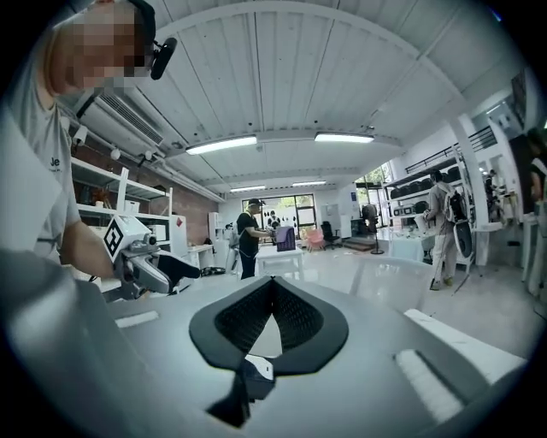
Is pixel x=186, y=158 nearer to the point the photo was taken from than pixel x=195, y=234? Yep.
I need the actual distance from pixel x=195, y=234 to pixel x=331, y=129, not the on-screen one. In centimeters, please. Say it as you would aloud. Four hundred sixty-four centimetres.
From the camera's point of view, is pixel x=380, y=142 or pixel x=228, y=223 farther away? Pixel x=228, y=223.
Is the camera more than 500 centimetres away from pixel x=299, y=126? Nope.
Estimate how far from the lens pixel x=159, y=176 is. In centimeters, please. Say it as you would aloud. Two hundred thirty-nine centimetres.
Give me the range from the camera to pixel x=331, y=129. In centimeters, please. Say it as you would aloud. Two hundred twenty-three centimetres.
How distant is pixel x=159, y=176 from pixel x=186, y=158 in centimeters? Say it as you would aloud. Seventy-eight centimetres.
